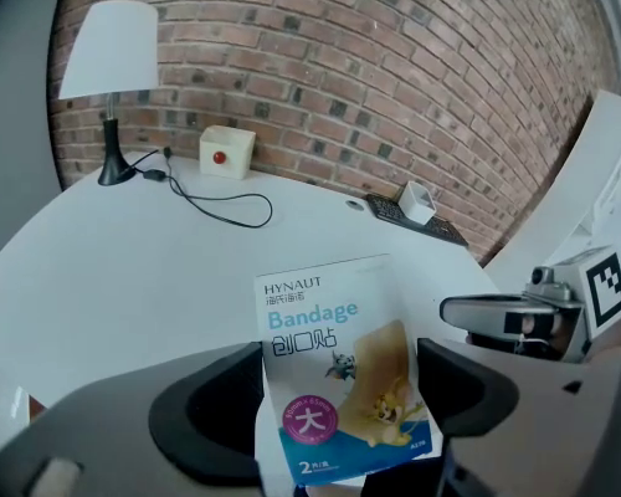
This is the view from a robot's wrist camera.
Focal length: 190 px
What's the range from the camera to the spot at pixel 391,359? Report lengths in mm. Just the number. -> 89
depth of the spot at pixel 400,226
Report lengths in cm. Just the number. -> 52.1
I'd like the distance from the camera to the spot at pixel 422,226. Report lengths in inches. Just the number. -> 21.3
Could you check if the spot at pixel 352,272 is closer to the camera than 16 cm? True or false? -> true
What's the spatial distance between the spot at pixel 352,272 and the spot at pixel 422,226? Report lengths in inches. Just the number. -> 22.2
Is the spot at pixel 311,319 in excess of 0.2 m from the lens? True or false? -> false
